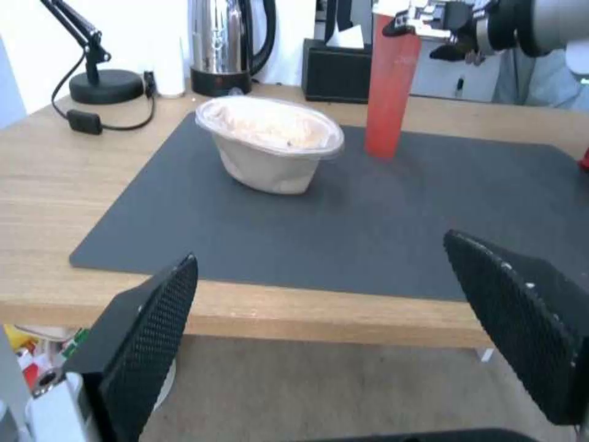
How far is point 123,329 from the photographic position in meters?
0.077

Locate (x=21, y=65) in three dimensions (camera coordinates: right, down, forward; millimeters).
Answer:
(-773, -342, 838)

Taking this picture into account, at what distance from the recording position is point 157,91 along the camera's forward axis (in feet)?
2.229

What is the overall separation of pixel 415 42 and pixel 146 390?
47.5cm

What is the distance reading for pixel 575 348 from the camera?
2.68 inches

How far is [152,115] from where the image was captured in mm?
592

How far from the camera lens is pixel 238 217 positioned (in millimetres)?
363

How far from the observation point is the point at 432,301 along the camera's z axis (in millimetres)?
290

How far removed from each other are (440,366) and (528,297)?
4.314 feet

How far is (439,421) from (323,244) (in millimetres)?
970

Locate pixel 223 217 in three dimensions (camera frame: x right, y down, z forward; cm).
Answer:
(-8.7, -0.9, 36.1)

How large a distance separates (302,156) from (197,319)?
173 mm

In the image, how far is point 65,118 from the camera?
1.752 ft

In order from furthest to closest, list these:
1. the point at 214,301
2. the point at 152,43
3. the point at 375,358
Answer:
the point at 375,358
the point at 152,43
the point at 214,301

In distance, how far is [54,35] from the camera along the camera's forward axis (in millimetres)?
801

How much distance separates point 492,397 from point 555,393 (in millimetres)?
1348

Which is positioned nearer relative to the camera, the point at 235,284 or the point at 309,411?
the point at 235,284

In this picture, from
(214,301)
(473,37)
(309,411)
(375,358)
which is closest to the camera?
(214,301)

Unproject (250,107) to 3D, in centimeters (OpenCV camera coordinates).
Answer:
(-7.0, -14.0, 46.8)

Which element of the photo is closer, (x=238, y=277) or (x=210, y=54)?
(x=238, y=277)

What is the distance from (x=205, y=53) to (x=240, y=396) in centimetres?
78.2

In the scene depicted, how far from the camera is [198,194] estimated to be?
393 mm

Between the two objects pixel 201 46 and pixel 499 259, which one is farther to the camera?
pixel 201 46
